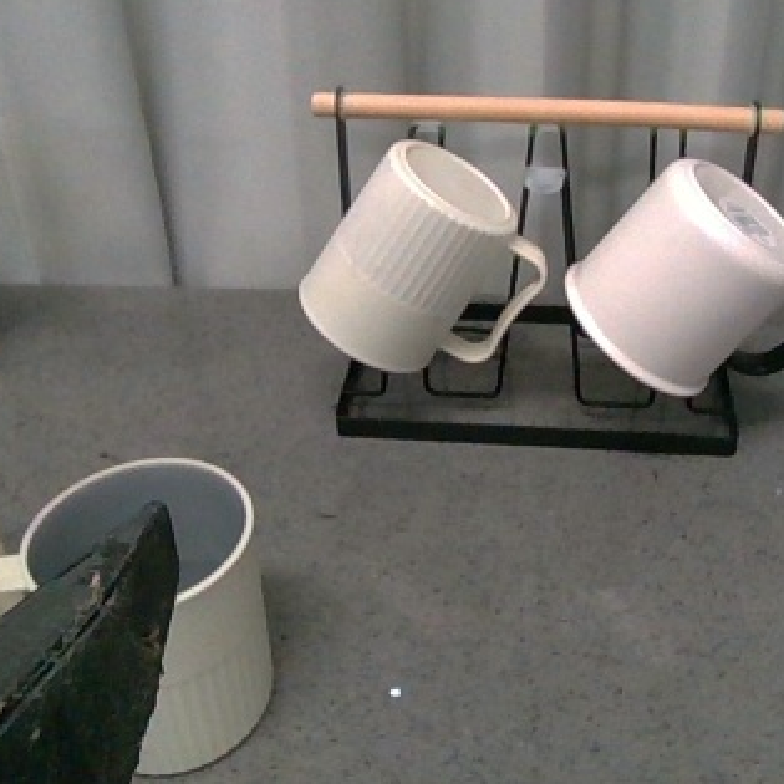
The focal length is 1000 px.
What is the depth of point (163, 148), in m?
0.678
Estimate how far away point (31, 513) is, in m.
0.511
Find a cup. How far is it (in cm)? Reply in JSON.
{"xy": [426, 227], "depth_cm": 47.6}
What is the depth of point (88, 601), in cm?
8.1
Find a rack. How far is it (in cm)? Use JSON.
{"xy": [548, 389], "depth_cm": 60.1}
